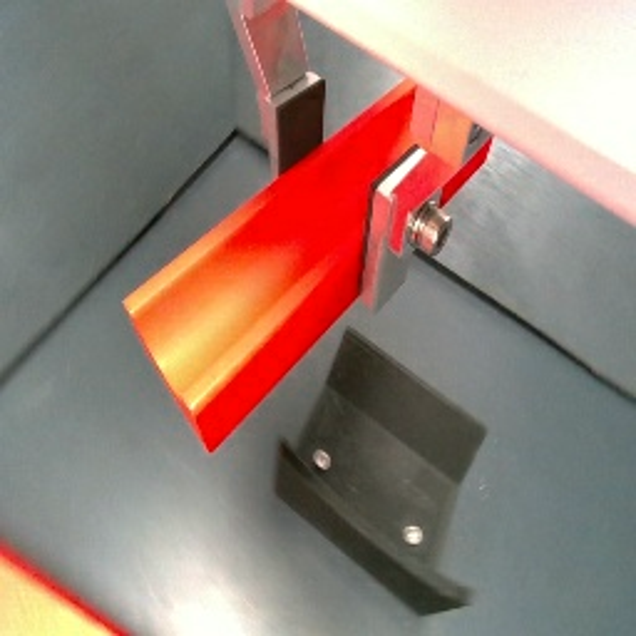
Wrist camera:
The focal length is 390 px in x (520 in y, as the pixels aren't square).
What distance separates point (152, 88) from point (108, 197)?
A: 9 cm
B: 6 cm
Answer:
A
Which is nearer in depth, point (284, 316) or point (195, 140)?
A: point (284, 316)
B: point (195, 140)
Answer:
A
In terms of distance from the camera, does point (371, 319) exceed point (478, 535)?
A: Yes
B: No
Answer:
A
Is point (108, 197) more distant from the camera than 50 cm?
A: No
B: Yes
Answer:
A
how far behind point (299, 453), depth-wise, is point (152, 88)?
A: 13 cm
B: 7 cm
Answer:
B
